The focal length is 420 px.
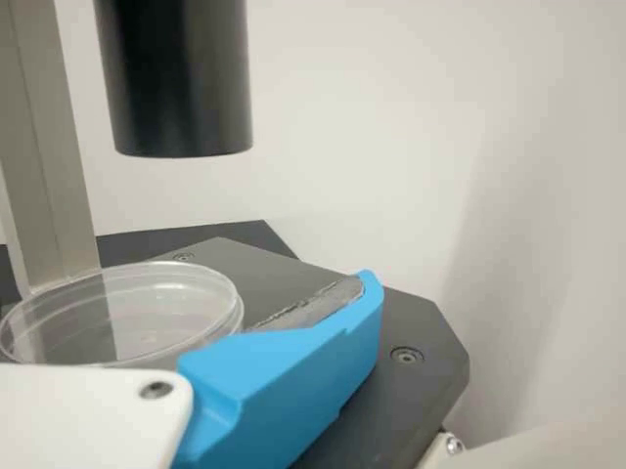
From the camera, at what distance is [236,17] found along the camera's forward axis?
0.398 feet

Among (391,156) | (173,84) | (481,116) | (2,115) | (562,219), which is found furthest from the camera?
(391,156)

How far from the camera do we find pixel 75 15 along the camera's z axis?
68.8cm

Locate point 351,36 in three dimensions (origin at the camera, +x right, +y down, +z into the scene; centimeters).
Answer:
(4.1, -21.1, 45.9)

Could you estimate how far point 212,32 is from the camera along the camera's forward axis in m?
0.117

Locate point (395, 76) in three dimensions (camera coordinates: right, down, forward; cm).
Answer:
(8.2, -15.8, 43.1)

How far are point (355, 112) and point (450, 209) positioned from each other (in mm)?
170

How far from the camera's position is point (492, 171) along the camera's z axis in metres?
0.337

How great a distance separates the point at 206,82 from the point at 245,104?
1.5cm

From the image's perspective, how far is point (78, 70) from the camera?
71.9 cm

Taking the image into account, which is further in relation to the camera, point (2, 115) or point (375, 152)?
point (375, 152)

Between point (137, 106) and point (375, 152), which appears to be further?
point (375, 152)

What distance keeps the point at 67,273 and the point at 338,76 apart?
0.381m

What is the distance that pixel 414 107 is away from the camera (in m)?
0.418

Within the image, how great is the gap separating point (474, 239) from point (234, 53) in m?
0.276

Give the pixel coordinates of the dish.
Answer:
[121, 315]

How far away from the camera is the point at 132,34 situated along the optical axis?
0.376 ft

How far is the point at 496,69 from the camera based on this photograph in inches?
13.26
